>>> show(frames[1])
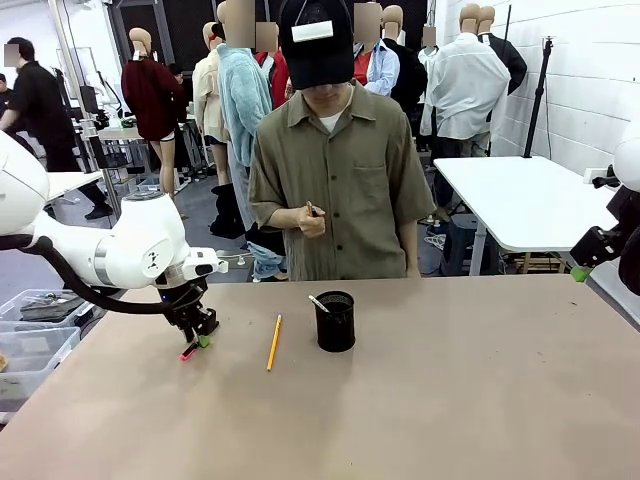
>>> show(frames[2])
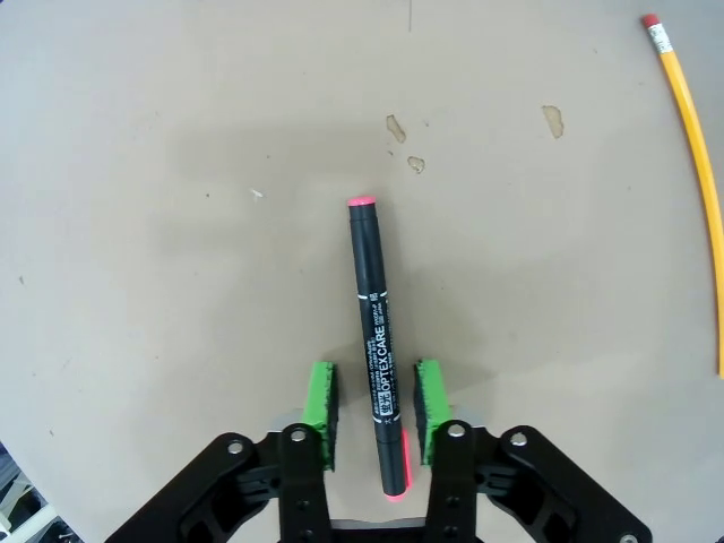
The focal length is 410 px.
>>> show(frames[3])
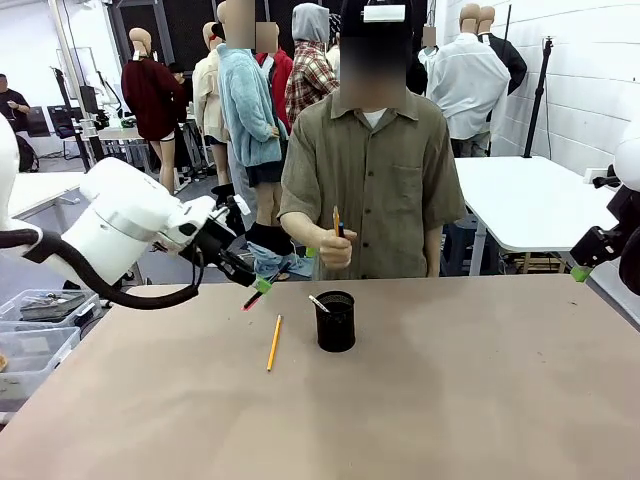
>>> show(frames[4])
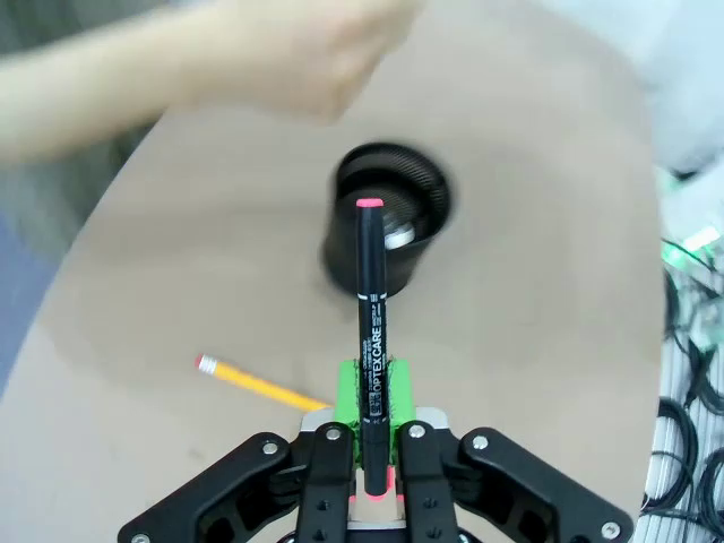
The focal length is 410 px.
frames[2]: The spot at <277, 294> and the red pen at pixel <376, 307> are 0.04 metres apart.
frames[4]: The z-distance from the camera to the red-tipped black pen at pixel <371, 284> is 0.12 metres.
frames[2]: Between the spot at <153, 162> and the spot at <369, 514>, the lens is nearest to the spot at <153, 162>.
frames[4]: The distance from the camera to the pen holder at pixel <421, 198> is 0.28 metres.
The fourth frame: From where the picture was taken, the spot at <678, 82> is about 1.18 metres away.
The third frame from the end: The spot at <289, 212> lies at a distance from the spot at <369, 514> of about 0.15 metres.
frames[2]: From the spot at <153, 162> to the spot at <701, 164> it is 0.23 metres.
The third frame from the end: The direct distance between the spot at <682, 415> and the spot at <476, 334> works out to 0.14 metres.
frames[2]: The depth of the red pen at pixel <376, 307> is 0.14 metres.
